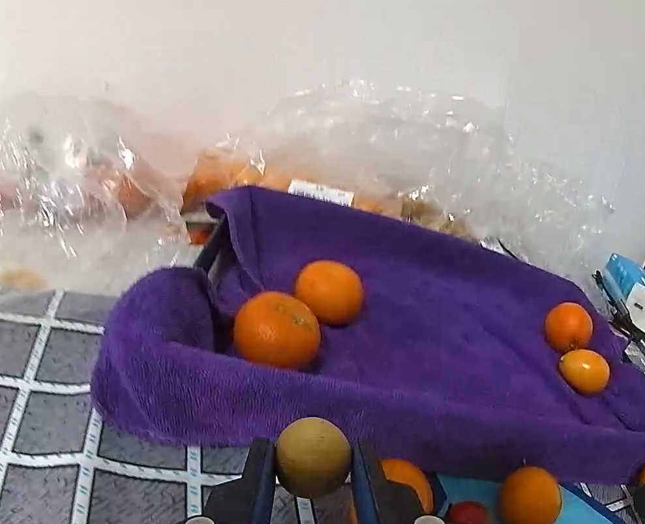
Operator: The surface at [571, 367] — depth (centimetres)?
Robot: Somewhere near 23.9 centimetres.
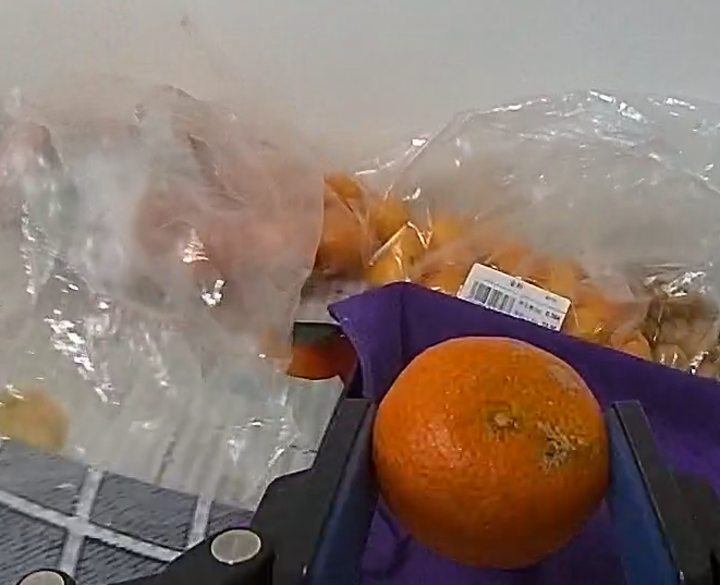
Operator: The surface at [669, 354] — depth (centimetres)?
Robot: Somewhere near 34.9 centimetres.
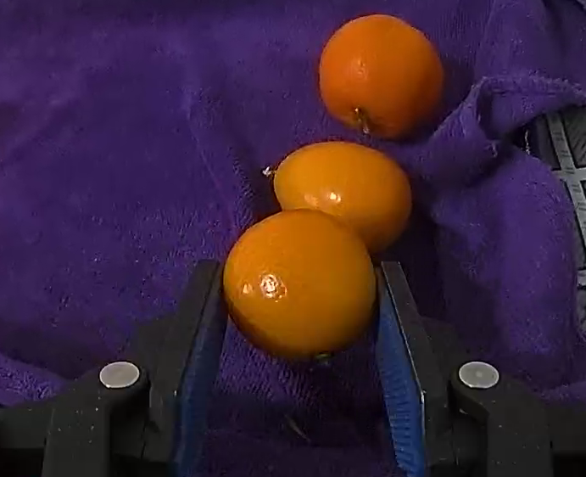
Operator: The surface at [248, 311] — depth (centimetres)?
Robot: Somewhere near 10.7 centimetres.
